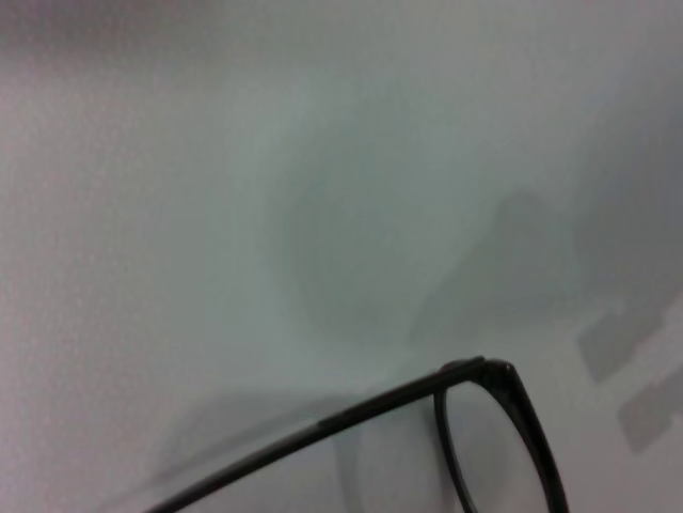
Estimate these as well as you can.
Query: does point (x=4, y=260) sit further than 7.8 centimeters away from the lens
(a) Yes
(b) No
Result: (a)
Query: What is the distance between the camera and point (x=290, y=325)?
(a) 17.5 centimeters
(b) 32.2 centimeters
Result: (a)
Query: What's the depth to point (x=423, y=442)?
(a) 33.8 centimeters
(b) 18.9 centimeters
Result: (b)
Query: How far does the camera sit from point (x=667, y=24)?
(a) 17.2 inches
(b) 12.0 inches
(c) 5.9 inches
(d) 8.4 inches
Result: (d)
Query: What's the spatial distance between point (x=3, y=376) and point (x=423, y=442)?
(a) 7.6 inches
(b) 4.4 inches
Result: (b)
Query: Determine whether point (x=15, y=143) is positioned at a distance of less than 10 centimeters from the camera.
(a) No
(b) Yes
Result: (a)
